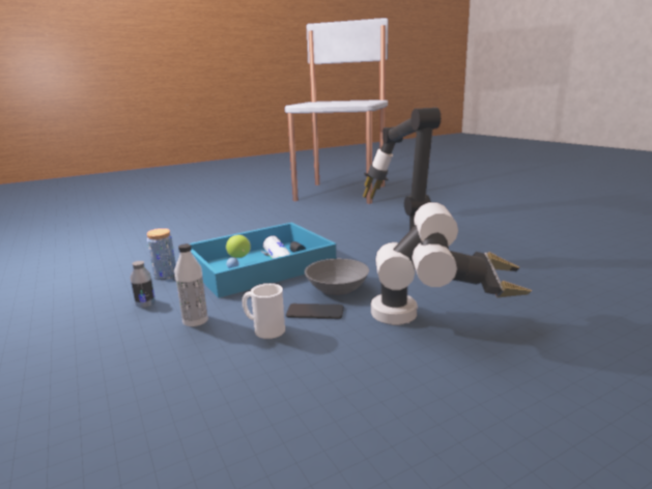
quick q: the jar at pixel (x=161, y=253) under 2.3 feet from the cam?
No
What's the distance between the jar at pixel (x=161, y=253) and the bottle at pixel (x=142, y=285)?
Roughly 0.6 feet
Please tell me whether the point at (x=187, y=259) or the bowl at pixel (x=337, y=275) is farther from the camera.
The bowl at pixel (x=337, y=275)
Measure how far the point at (x=346, y=289) and the bowl at pixel (x=337, y=275) are from each other.
Roughly 0.5 feet
The point at (x=187, y=259) is how far from the point at (x=525, y=233)?
Roughly 4.1 feet
Camera-to-point at (x=559, y=253) range?
Roughly 4.9 feet
how far away is the point at (x=559, y=253) from the point at (x=138, y=287)
Roughly 4.3 feet
